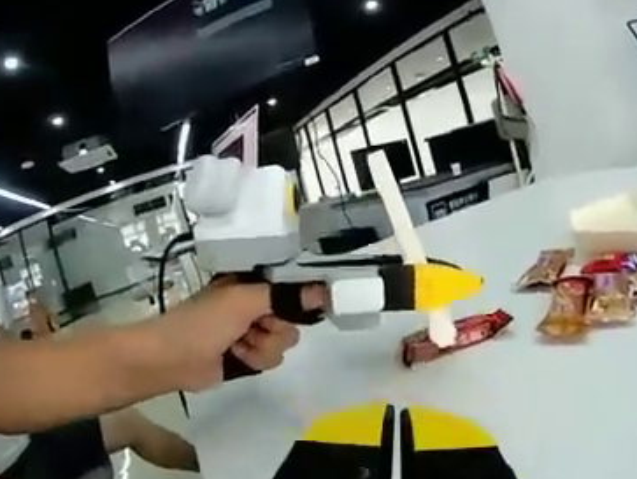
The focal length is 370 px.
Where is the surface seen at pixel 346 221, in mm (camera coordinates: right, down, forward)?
(234, -145, 3084)

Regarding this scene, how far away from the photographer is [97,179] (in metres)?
4.65

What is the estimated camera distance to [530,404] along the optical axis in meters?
0.16

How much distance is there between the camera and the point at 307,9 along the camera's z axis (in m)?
0.73

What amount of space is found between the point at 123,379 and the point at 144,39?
37.59 inches

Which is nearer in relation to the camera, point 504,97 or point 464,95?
point 504,97

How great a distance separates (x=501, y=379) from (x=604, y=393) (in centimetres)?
6.6

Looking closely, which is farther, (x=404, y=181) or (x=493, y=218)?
(x=404, y=181)

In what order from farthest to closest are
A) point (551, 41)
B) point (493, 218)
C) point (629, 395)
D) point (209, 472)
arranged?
point (551, 41)
point (493, 218)
point (209, 472)
point (629, 395)

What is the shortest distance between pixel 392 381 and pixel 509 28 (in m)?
2.96

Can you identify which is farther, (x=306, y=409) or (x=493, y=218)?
(x=493, y=218)

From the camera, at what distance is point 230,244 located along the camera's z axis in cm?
22.1

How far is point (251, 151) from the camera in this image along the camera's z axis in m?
0.81

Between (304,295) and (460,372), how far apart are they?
0.11m

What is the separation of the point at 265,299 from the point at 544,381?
171 millimetres

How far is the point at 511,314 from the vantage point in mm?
266

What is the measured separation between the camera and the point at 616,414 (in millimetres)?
117

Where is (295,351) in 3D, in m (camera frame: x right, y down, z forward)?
(-0.024, 0.106, 0.343)

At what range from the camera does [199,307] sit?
0.23 m

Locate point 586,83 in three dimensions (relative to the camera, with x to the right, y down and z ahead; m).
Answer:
(1.815, -1.122, 1.908)

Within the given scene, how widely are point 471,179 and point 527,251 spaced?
2.11 meters

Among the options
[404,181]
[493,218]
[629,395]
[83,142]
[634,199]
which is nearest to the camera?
[629,395]

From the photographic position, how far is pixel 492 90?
124.57 inches
